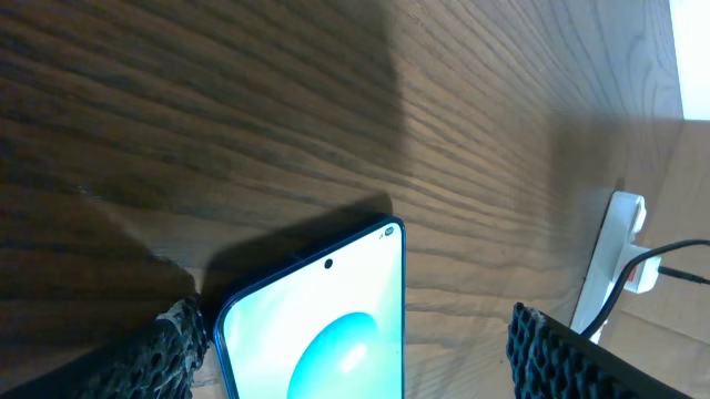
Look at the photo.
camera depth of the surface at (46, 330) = 7.5 centimeters
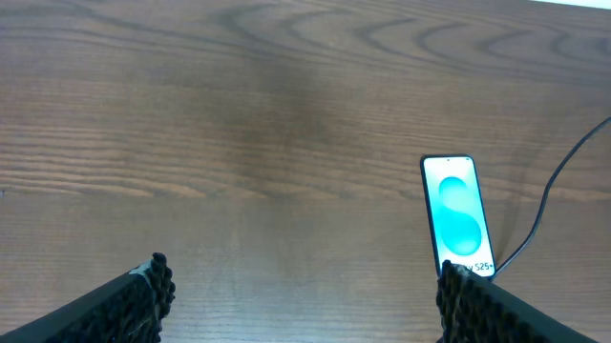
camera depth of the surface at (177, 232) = 35.0 centimeters
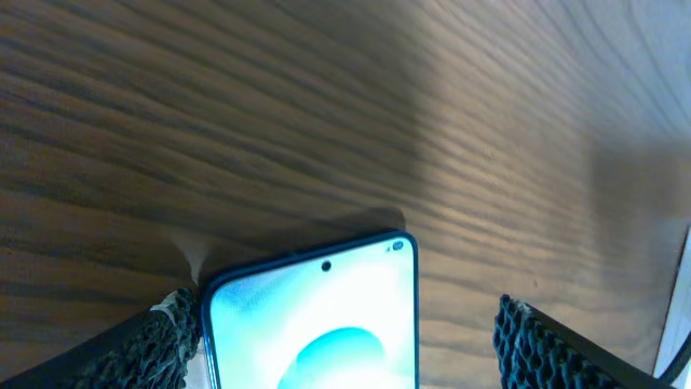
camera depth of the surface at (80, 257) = 8.2 centimeters
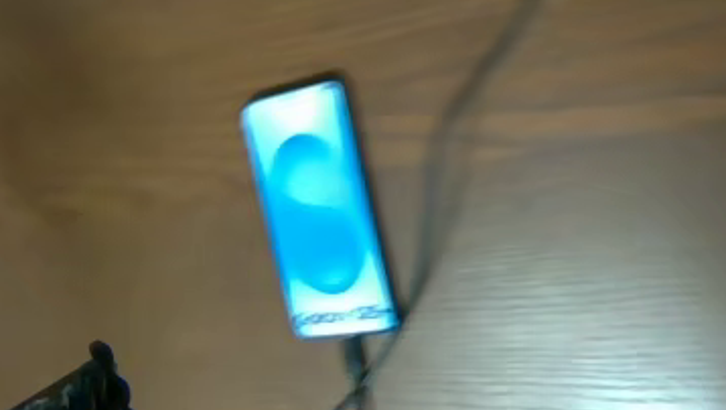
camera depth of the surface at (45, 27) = 50.2 centimeters
